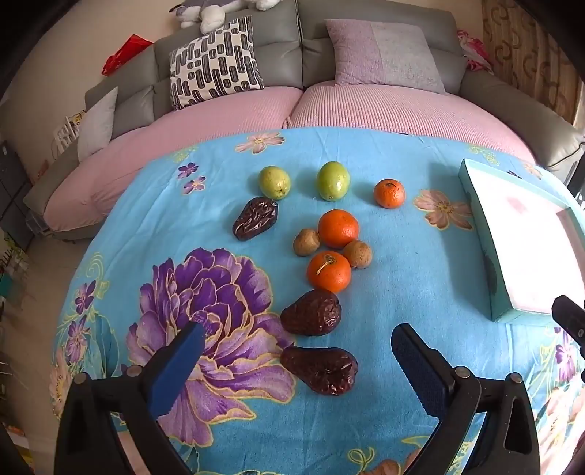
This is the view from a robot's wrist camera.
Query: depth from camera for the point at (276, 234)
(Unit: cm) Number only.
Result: 26.6
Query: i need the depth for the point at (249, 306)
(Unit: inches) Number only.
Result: 8.4
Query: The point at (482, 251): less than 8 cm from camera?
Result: No.
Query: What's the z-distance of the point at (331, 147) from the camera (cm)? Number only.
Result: 34.3
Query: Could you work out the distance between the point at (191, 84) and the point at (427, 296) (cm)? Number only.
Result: 137.6
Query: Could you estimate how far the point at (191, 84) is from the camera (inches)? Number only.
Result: 33.4
